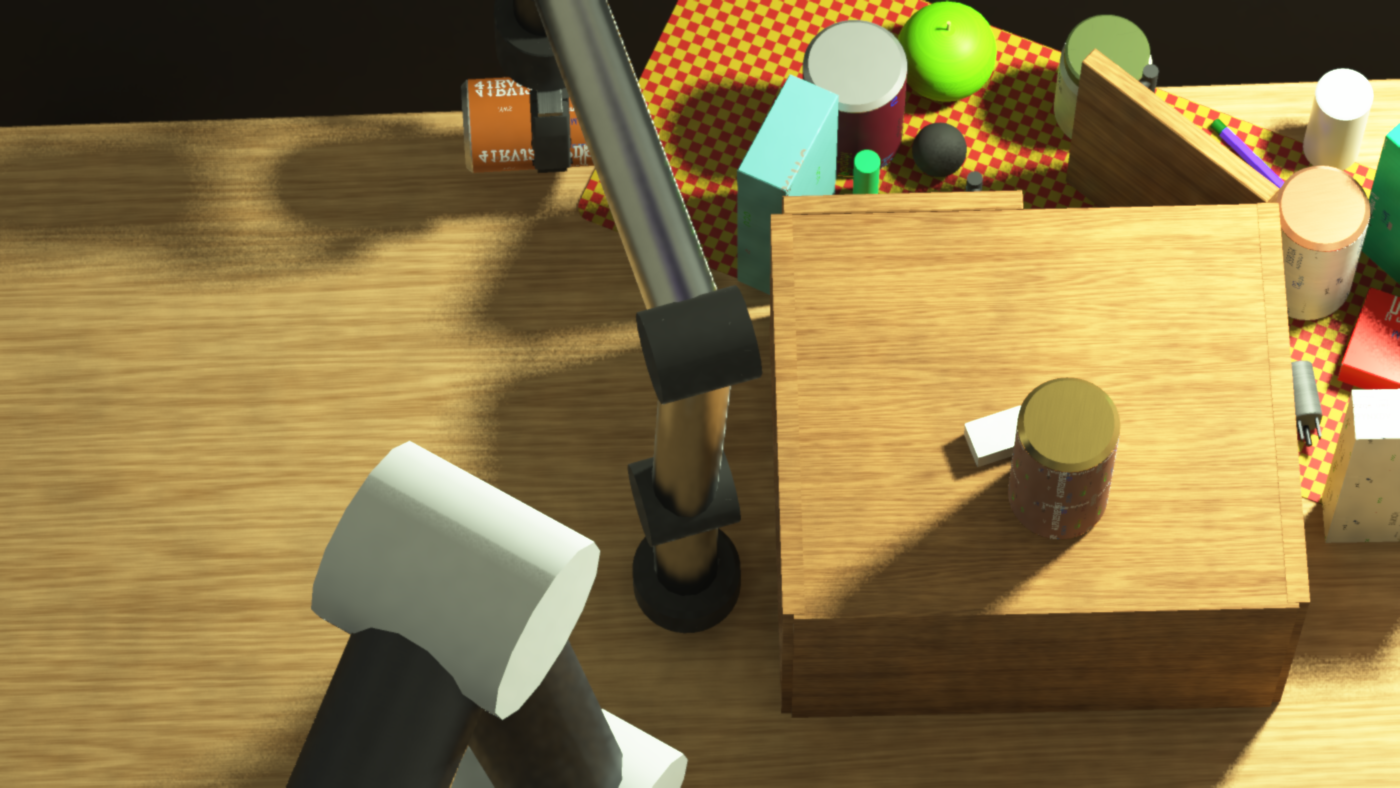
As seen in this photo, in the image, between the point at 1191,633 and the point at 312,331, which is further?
the point at 312,331

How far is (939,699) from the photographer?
3.250 m

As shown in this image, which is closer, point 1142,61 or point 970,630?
point 970,630

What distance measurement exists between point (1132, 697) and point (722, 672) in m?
0.284

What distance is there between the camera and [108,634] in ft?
10.858

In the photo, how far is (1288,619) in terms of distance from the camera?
123.04 inches

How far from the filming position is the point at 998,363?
3.179 m

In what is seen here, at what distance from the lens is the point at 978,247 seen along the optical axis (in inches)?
126.53

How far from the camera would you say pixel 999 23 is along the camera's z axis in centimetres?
404.3

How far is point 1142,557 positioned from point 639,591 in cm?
37.2

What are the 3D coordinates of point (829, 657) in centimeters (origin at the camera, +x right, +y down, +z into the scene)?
(8.6, 17.6, 317.2)

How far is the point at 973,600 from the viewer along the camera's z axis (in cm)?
311.0

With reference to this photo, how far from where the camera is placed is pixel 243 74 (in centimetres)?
408.2

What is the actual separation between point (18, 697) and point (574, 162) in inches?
21.29

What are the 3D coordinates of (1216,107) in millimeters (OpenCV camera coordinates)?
(377, -209, 3469)

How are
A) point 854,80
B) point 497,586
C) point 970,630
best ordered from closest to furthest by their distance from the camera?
point 497,586 → point 970,630 → point 854,80

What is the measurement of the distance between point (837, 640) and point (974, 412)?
17.8 centimetres
